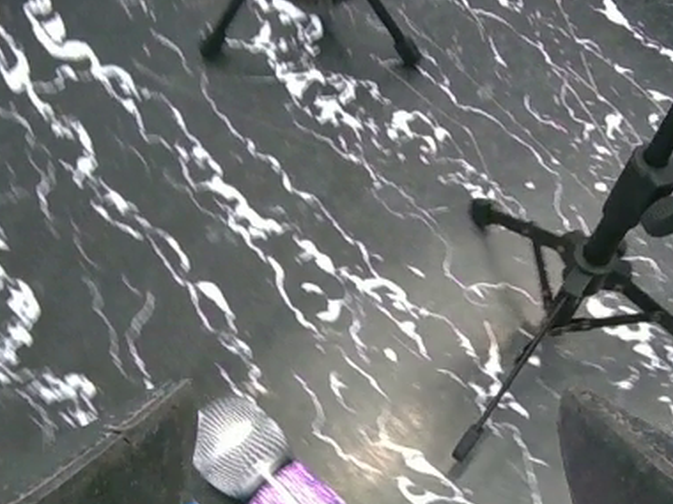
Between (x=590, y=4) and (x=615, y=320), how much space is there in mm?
266

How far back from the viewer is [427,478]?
1.317 feet

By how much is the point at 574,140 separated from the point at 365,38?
0.176 meters

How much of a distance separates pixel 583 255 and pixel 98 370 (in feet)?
0.993

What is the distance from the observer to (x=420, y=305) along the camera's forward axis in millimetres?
448

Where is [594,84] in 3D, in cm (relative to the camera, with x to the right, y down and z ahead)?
(19.1, -12.4, 51.1)

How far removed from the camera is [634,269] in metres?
0.447

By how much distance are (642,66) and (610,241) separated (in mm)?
261

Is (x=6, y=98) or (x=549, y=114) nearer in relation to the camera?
(x=549, y=114)

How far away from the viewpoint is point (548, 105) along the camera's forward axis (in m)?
0.506

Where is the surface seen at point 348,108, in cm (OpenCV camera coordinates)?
(0.9, -10.3, 51.6)

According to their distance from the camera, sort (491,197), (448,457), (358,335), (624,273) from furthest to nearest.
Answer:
(491,197) > (358,335) > (448,457) > (624,273)

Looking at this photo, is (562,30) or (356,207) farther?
(562,30)

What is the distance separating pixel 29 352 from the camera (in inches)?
17.85

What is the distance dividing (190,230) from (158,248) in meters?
0.024

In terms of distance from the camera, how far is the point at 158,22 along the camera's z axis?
1.843ft

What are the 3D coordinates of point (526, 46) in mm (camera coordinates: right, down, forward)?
(144, -154, 529)

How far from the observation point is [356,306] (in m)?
0.451

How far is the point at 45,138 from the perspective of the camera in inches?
20.58

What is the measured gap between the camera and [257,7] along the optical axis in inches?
22.11

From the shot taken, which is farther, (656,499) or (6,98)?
(6,98)

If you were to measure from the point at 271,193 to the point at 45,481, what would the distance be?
40.7 centimetres

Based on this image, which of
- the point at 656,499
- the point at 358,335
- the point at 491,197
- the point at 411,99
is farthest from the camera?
the point at 411,99
